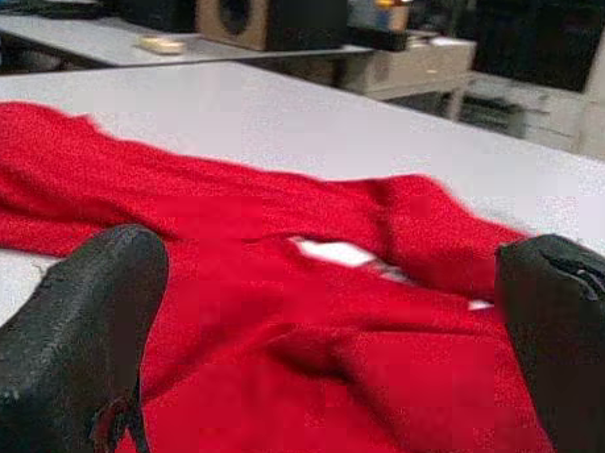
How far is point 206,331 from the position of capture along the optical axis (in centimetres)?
21.5

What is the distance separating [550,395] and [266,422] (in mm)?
127

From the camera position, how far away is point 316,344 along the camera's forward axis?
21.7 cm

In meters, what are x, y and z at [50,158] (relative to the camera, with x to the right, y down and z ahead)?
(-0.179, -0.048, 0.370)

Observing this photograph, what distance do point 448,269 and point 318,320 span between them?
0.307 ft

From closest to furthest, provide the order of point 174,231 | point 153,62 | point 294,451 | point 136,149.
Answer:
point 294,451 < point 174,231 < point 136,149 < point 153,62

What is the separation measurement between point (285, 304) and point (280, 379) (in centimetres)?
4.5

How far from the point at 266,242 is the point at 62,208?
0.126 m

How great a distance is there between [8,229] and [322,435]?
22.0cm

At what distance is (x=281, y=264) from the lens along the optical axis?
28.4 cm

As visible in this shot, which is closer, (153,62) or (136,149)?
(136,149)

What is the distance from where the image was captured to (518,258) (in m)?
0.093

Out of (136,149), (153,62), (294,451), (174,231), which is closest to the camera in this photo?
(294,451)

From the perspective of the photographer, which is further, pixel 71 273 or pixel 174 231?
pixel 174 231

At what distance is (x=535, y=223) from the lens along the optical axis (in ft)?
1.437

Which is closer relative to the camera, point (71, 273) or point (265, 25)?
point (71, 273)

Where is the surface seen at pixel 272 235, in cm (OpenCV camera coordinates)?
(-1.9, 0.5, 32.0)

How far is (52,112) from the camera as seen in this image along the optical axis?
45.2cm

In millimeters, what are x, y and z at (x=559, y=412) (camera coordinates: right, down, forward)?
(39, 28, 81)

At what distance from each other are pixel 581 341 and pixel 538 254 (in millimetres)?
18

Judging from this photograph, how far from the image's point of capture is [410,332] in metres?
0.237

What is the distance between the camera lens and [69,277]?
0.073 meters

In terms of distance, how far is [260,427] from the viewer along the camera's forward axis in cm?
18.9
